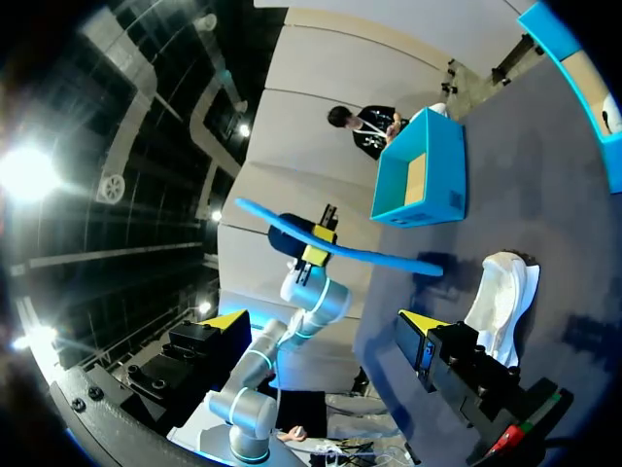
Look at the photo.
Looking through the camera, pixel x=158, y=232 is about 3.61 metres away.
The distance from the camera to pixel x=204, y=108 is 3.46 metres.
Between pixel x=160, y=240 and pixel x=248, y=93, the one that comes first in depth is pixel x=160, y=240.
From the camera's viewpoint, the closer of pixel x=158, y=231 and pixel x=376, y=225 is pixel x=376, y=225.
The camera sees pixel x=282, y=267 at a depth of 1.84 metres.
